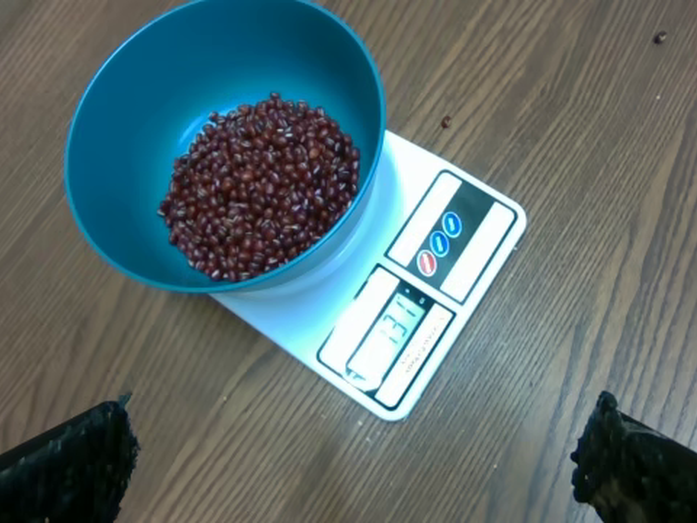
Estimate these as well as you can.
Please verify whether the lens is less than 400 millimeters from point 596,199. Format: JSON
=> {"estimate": true}
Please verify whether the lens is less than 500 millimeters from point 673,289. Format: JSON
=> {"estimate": true}
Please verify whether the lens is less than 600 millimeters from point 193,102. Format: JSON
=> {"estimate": true}
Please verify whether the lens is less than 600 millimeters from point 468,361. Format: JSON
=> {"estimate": true}
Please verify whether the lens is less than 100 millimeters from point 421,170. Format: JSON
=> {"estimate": false}
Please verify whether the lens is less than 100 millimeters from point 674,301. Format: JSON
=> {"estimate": false}
